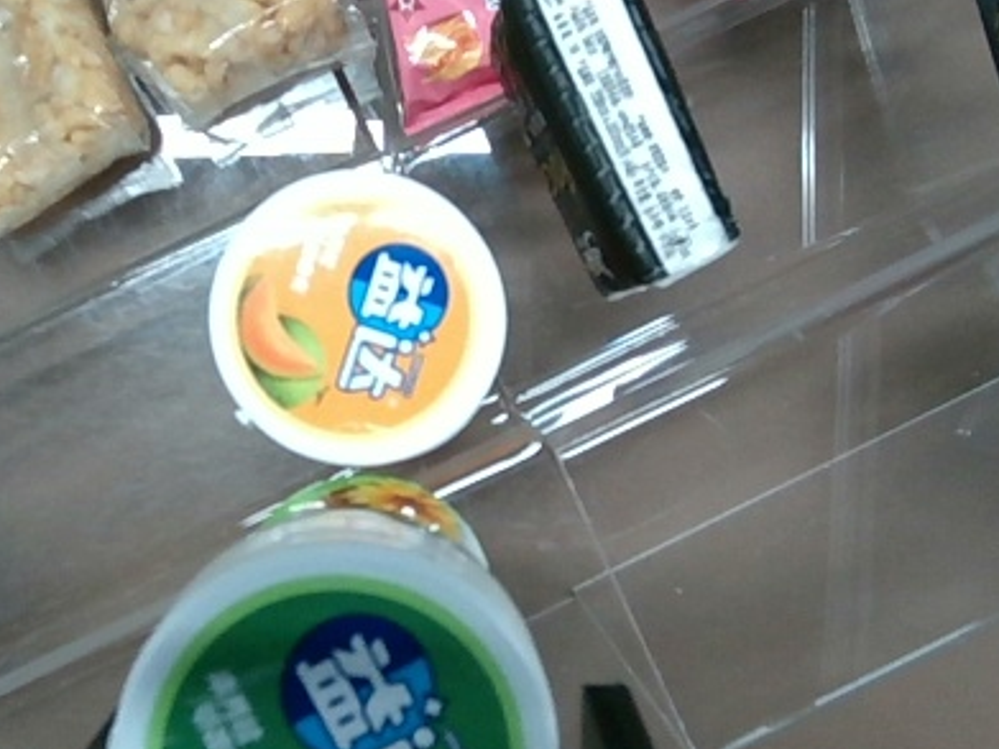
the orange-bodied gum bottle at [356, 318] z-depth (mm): 179
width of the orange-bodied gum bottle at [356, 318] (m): 0.05
